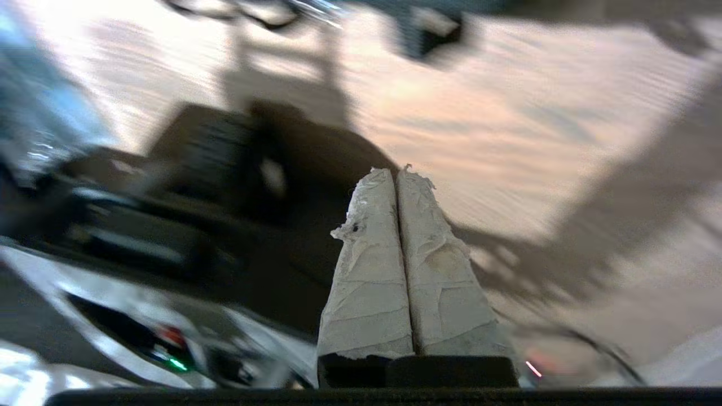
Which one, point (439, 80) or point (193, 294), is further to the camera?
point (439, 80)

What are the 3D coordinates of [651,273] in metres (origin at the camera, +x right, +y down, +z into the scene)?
(0.395, 0.093, 0.491)

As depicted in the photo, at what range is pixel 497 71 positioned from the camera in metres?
0.343

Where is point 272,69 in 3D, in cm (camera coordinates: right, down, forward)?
(-10.1, -15.4, 41.1)

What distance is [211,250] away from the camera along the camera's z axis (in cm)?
32.2

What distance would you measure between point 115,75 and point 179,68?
0.115m

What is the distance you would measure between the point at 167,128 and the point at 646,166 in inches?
24.10

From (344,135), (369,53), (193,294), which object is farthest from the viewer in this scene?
(344,135)

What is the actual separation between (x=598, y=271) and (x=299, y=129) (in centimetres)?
46.4

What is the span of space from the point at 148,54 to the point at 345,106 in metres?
0.254

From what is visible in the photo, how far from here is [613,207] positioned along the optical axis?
0.425 metres

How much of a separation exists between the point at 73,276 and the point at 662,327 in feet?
2.609

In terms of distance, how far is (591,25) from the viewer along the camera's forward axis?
0.293m

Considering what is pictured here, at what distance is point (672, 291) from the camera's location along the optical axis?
50.9cm

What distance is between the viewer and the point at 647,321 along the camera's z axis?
57.8cm

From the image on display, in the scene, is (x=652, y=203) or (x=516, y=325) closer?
(x=652, y=203)

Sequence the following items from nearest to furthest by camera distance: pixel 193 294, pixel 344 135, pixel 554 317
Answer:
pixel 193 294 → pixel 344 135 → pixel 554 317

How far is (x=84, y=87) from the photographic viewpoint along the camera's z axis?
522 millimetres

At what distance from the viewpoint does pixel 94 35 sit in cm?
44.4

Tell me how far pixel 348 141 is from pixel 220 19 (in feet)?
0.633

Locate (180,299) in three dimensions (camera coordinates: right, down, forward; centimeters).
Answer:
(-14.8, 7.7, 29.6)

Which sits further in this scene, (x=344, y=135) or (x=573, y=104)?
(x=344, y=135)

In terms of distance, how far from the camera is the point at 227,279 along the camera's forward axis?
0.305 meters
